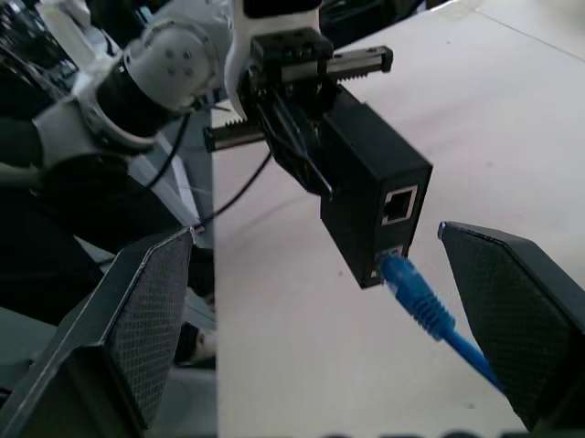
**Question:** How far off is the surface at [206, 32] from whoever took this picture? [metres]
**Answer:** 0.22 m.

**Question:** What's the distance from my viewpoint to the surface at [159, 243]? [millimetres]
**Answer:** 81 mm.

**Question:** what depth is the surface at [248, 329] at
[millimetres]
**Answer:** 272 mm.

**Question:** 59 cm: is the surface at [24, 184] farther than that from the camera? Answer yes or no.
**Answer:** No.

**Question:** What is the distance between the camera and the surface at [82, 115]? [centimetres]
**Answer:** 27 cm.

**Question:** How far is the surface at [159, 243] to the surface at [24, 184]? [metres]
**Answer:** 0.28 m.

